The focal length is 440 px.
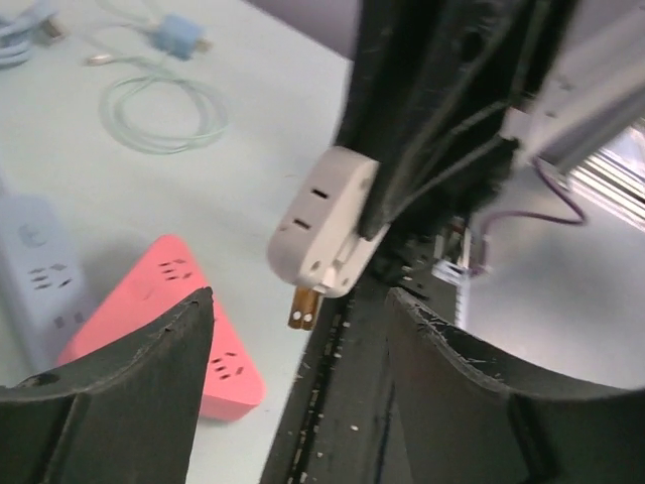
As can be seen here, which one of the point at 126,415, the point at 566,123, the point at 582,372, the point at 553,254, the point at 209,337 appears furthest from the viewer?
the point at 553,254

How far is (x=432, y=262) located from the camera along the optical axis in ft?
1.607

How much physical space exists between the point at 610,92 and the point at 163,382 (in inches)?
16.46

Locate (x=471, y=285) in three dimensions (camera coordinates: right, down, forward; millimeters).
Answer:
(169, 50, 504)

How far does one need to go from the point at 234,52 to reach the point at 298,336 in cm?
38.5

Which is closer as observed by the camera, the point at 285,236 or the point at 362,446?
the point at 285,236

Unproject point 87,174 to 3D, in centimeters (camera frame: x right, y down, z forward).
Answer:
(-21.1, -6.0, 37.8)

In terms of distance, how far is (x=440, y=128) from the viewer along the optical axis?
0.170 meters

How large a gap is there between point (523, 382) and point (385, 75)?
12.7 cm

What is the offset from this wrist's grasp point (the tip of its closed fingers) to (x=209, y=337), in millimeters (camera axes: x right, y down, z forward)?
(-29, 12, -8)

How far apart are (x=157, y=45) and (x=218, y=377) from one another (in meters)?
0.407

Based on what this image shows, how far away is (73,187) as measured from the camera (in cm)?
36.6

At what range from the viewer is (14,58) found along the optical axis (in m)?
0.407

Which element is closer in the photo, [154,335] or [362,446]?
[154,335]

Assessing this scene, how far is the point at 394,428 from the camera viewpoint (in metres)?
0.369

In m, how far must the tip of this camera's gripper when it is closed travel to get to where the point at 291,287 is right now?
0.258

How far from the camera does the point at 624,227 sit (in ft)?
2.407

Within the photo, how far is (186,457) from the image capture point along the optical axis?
11.6 cm

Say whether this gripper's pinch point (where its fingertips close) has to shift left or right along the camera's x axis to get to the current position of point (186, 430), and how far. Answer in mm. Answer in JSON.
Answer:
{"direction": "left", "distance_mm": 28}

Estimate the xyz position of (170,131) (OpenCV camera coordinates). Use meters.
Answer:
(-0.159, -0.115, 0.444)

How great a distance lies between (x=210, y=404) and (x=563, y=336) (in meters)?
0.431

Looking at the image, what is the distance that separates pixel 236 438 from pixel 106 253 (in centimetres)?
17.9

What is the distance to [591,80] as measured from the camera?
1.217 feet

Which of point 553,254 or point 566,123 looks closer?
point 566,123

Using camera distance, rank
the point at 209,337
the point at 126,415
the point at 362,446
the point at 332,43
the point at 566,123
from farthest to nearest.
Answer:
the point at 332,43, the point at 566,123, the point at 362,446, the point at 209,337, the point at 126,415

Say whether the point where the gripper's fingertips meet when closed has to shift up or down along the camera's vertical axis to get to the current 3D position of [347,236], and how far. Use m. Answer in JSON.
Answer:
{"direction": "up", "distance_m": 0.021}

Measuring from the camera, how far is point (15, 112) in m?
0.380
